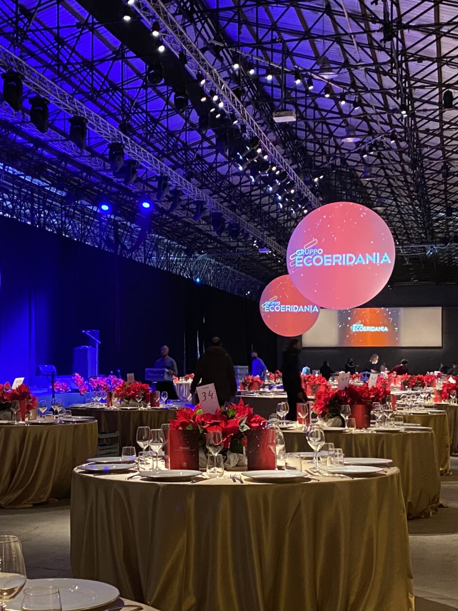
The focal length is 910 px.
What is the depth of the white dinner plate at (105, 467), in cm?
404.3
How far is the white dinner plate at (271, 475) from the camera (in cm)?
359.8
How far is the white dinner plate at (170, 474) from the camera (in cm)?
371.7
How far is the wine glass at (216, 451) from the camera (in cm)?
367.0
